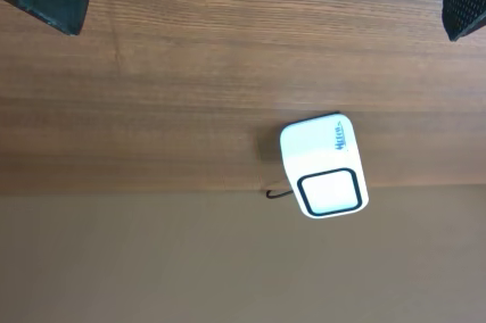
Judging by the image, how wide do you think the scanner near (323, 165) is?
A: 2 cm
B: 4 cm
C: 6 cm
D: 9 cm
D
